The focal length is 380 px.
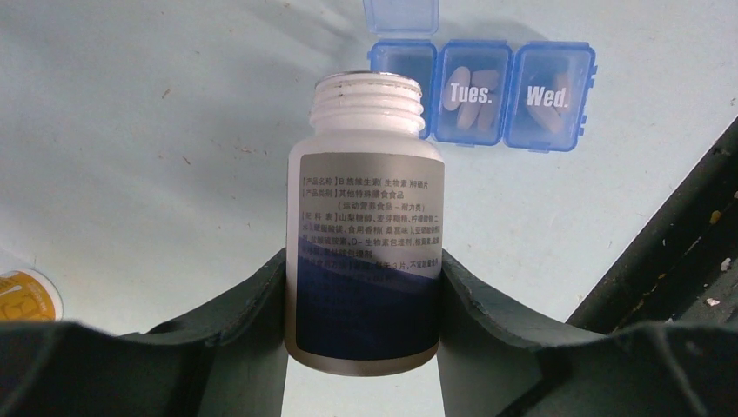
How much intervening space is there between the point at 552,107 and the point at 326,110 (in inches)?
3.61

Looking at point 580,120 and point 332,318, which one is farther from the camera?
point 580,120

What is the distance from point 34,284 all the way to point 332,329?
0.273 m

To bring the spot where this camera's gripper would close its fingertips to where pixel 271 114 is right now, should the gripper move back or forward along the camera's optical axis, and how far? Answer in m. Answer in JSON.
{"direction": "forward", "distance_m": 0.044}

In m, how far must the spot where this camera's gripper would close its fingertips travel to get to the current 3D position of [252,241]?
0.096

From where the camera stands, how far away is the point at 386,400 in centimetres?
22.7

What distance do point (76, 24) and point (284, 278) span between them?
0.205 metres

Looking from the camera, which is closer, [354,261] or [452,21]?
[354,261]

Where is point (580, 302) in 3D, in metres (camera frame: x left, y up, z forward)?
(-0.103, -0.046, 0.183)

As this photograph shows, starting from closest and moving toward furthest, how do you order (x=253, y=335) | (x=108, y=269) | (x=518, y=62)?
(x=253, y=335)
(x=518, y=62)
(x=108, y=269)

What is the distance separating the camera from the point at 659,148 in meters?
0.158

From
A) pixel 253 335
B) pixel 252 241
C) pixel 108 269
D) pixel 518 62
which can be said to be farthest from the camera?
pixel 108 269

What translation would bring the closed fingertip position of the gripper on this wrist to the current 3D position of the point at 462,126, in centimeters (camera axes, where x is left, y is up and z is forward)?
(-3.9, 5.3, 0.6)

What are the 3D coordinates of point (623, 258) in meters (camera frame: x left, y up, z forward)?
(-0.119, -0.023, 0.176)

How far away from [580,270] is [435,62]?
4.72 inches

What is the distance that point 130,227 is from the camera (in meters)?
0.235

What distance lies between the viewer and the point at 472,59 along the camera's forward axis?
0.147m

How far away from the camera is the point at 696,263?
0.551 ft

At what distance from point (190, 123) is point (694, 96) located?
23.8 centimetres

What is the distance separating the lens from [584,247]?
176 millimetres

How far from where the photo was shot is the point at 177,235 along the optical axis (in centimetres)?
22.9

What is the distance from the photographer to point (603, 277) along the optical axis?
0.590 ft

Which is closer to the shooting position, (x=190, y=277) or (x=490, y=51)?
(x=490, y=51)

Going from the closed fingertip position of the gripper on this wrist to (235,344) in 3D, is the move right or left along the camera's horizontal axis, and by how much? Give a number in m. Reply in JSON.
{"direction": "left", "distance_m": 0.026}

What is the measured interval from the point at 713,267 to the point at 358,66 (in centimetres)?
18.5

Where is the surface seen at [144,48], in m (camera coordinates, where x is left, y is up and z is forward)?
(0.122, 0.087, 0.200)

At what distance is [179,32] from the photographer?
0.631 ft
